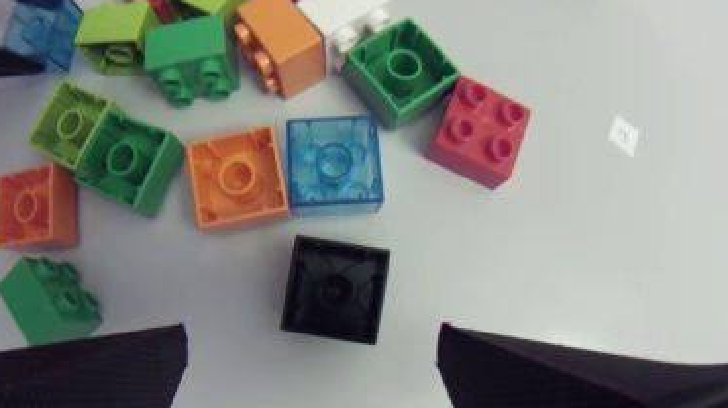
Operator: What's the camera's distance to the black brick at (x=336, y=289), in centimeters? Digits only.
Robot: 14.6
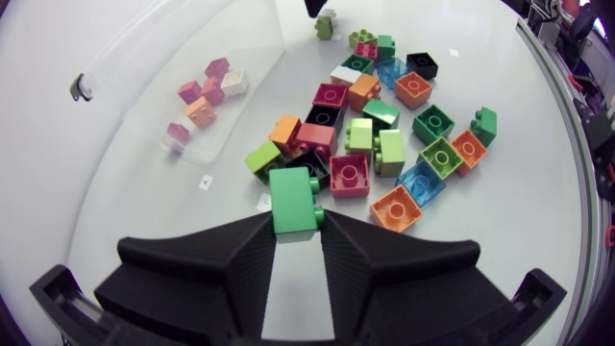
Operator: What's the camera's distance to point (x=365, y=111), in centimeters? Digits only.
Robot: 19.2
